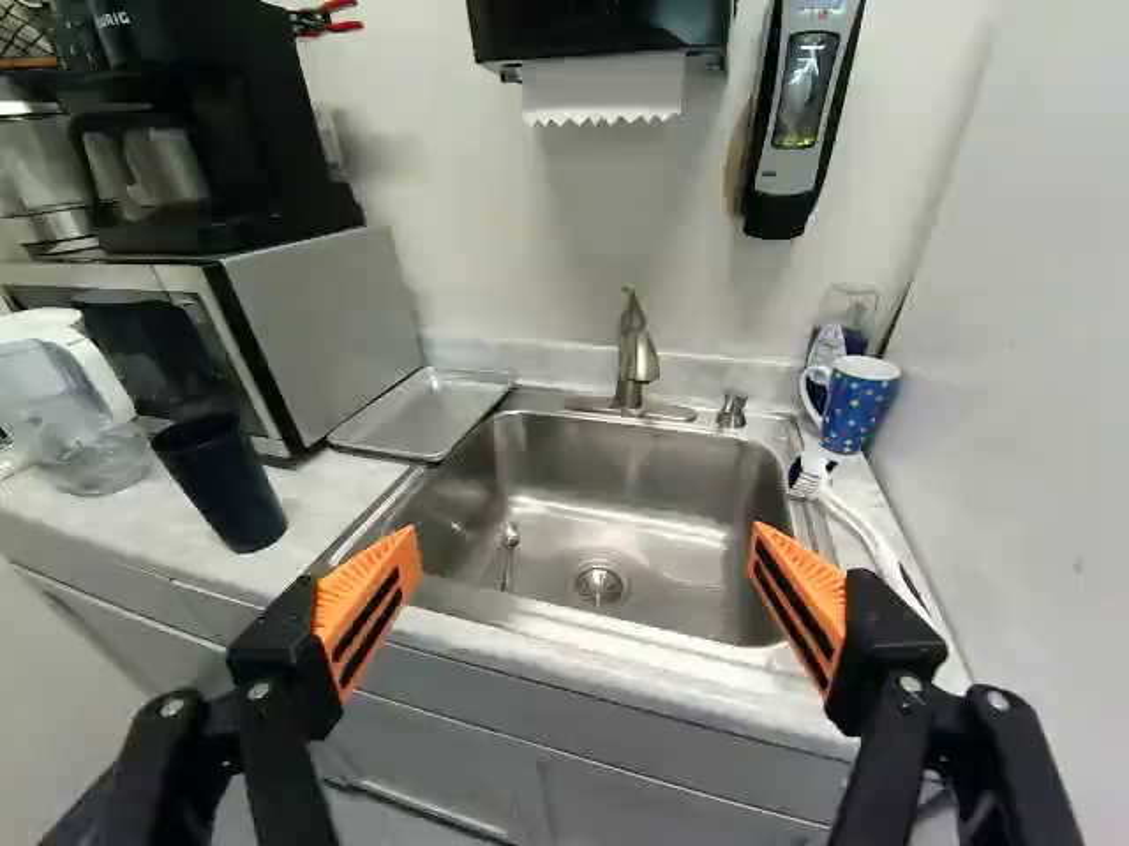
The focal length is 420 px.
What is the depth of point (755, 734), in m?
0.383
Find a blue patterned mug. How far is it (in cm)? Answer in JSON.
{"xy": [856, 404], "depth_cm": 62.8}
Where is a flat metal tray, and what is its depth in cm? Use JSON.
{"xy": [424, 415], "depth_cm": 80.8}
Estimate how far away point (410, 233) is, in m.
0.838
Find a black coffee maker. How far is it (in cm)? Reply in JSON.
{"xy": [186, 104], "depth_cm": 51.7}
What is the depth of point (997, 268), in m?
0.429
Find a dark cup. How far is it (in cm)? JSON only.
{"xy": [219, 485], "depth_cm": 46.8}
